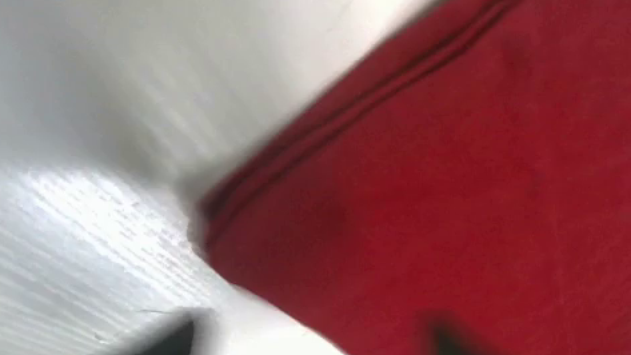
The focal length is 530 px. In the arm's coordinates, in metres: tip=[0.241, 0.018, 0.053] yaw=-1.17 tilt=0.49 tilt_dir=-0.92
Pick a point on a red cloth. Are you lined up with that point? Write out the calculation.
Red cloth: at (532, 172)
Going straight down, the gripper lands at: (256, 226)
Offset right in the picture ≈ 0.127 m
Offset up in the picture ≈ -0.017 m (measured parallel to the ground, though from here the point appears above the landing spot)
Picture right, in the arm's axes = (cos(yaw), sin(yaw)) = (cos(-1.17), sin(-1.17)) = (0.390, -0.921)
Picture up, in the arm's axes = (-sin(yaw), cos(yaw)) = (0.921, 0.390)
Move = offset right × picture right + offset up × picture up = 0.127 × (0.390, -0.921) + (-0.017) × (0.921, 0.390) = (0.034, -0.124) m
Target = tip + move = (0.241, 0.018) + (0.034, -0.124) = (0.275, -0.106) m
Length of the move = √(0.034² + (-0.124)²) = 0.129 m
Lined up (within 0.02 m)? 0.129 ≥ 0.02, so no
